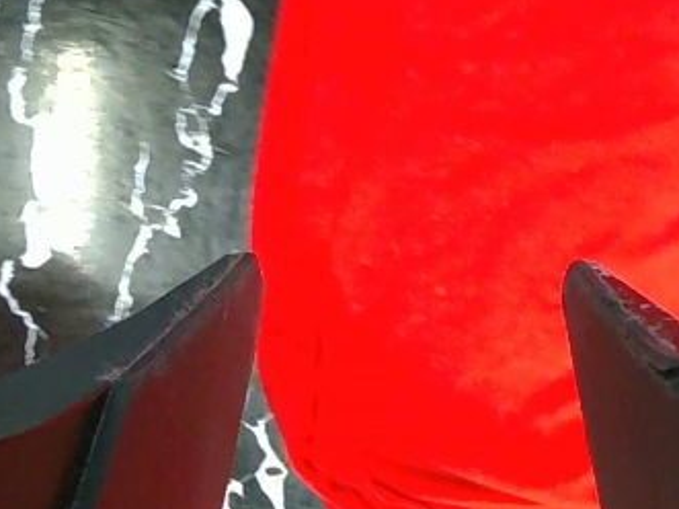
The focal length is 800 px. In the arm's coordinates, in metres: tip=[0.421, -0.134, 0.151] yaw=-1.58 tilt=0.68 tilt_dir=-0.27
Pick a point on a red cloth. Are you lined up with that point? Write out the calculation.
Red cloth: at (556, 50)
Going straight down, the gripper lands at: (336, 153)
Gap right in the picture ≈ 0.079 m
Gap up in the picture ≈ 0.036 m
Picture right, in the arm's axes = (cos(yaw), sin(yaw)) = (cos(-1.58), sin(-1.58)) = (-0.009, -1.000)
Picture up, in the arm's axes = (-sin(yaw), cos(yaw)) = (1.000, -0.009)
Move = gap right * picture right + gap up * picture up = 0.079 * (-0.009, -1.000) + 0.036 * (1.000, -0.009) = (0.035, -0.079) m
Goal = tip + move = (0.421, -0.134) + (0.035, -0.079) = (0.456, -0.213) m
Distance to move = sqrt(0.035^2 + (-0.079)^2) = 0.086 m
Lined up (within 0.02 m)? 0.086 >= 0.02, so no
